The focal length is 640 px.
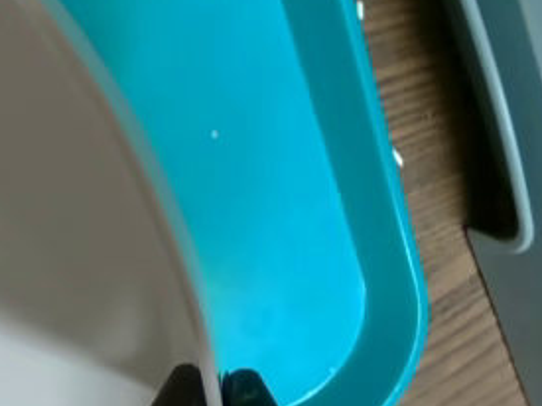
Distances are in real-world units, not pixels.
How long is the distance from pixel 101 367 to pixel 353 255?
0.134 meters

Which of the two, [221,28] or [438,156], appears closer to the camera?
[221,28]

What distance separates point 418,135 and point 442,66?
0.92 inches

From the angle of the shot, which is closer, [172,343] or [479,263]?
[172,343]

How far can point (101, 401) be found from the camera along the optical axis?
0.094 meters

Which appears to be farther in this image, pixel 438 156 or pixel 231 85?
pixel 438 156

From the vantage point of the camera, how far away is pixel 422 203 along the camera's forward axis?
22.4 cm

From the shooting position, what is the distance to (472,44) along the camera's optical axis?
17.3 centimetres

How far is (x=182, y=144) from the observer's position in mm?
183

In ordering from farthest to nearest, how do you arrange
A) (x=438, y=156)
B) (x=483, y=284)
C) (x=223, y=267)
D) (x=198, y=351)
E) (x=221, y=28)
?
(x=483, y=284) > (x=438, y=156) > (x=223, y=267) > (x=221, y=28) > (x=198, y=351)

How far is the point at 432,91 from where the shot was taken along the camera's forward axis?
0.211 meters

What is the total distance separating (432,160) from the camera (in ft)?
0.721

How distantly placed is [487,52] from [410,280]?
3.04 inches

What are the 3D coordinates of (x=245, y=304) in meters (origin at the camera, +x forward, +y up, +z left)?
(0.207, -0.032, 0.009)

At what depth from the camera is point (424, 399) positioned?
9.96 inches

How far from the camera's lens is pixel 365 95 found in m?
0.183

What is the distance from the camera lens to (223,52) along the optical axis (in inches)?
7.03

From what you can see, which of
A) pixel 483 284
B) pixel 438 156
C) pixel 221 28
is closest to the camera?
pixel 221 28

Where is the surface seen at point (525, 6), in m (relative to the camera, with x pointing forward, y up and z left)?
(0.152, 0.046, -0.059)

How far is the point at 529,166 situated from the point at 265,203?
2.98 inches

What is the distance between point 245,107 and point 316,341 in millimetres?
86

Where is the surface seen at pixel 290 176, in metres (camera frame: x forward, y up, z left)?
(0.199, 0.008, -0.006)

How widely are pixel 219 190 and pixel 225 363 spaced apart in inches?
2.35
